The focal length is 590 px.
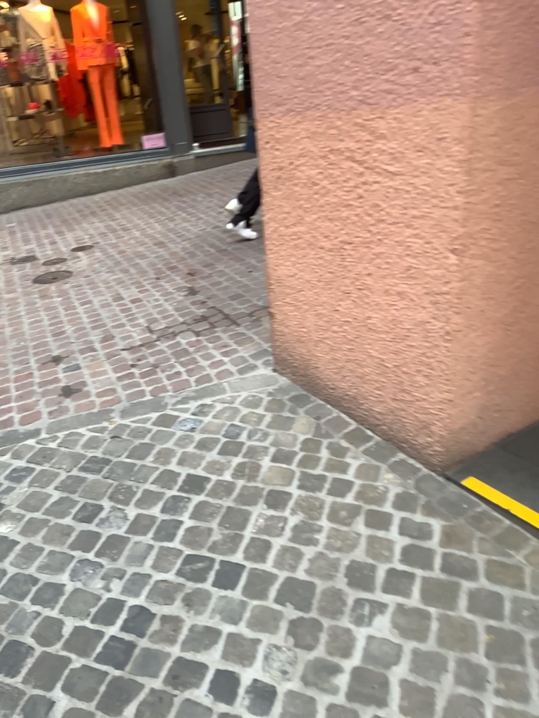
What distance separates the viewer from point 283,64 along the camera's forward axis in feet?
6.64

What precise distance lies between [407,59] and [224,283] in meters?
2.38

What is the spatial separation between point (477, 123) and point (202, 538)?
56.6 inches

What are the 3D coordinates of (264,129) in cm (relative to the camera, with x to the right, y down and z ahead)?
(-2, -83, 222)

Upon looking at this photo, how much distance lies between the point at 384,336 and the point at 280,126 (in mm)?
844

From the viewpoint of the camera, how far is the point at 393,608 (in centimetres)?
158

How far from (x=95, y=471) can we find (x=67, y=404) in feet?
1.82

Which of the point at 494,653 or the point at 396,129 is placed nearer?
the point at 494,653

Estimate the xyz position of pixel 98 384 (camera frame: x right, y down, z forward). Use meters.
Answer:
(-0.80, 0.15, 2.78)

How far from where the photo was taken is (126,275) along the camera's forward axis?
4.28 meters

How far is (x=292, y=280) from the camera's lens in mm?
2361

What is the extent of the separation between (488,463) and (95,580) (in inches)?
52.1

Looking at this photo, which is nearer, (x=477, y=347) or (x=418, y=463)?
(x=477, y=347)

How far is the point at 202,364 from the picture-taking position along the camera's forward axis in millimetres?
2826

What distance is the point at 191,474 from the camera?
2133 millimetres

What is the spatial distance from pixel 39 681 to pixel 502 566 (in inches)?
50.0

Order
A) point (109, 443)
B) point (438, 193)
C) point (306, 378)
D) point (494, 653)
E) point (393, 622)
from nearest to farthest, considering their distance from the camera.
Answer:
point (494, 653)
point (393, 622)
point (438, 193)
point (109, 443)
point (306, 378)

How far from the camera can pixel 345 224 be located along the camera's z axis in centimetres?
201

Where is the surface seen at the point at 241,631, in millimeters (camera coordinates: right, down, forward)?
(-71, 739, 1567)

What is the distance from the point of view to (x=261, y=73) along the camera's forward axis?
2141 mm

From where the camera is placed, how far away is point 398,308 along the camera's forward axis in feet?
6.29

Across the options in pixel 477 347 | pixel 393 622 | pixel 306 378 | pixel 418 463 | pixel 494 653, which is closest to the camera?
pixel 494 653
